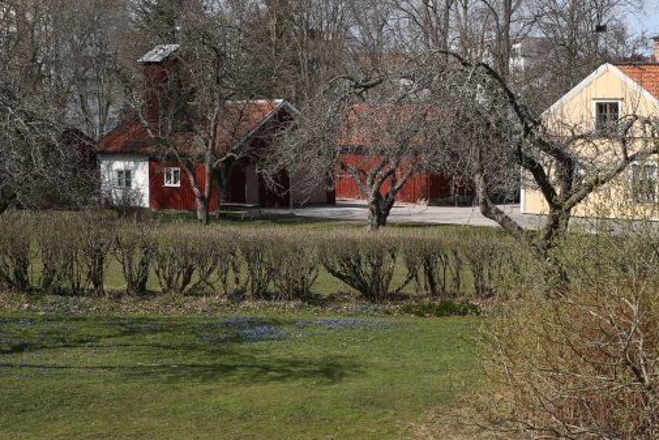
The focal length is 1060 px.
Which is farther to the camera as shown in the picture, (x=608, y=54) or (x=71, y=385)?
(x=608, y=54)

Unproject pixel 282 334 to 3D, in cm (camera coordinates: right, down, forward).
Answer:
(-70, 171, 1584)

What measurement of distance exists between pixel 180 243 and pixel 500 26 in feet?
116

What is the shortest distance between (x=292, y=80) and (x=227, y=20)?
26.3 feet

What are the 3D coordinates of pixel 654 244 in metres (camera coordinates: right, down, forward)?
(2.77, 0.21, 8.89)

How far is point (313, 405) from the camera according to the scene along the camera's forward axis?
1167 cm

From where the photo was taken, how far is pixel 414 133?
12736 mm

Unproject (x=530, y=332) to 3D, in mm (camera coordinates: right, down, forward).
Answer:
(1822, 1018, 9516)

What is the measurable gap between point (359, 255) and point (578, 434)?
11.1 m

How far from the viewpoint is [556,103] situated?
118ft

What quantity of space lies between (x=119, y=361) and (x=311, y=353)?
2.54m

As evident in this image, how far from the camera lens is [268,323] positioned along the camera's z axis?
17021mm

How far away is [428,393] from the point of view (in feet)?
39.8

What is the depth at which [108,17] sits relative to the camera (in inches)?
2468

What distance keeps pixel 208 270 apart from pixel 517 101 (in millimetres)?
9227

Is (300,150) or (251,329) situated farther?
(251,329)

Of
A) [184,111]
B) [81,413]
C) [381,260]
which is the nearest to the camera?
[81,413]

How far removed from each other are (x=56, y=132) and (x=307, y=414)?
6.56 metres

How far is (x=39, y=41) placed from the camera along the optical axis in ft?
179

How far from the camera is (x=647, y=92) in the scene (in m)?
32.2

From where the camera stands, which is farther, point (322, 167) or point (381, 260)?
point (381, 260)

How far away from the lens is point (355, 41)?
54.9m

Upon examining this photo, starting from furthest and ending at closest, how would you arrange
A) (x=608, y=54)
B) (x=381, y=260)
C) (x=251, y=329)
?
(x=608, y=54) > (x=381, y=260) > (x=251, y=329)
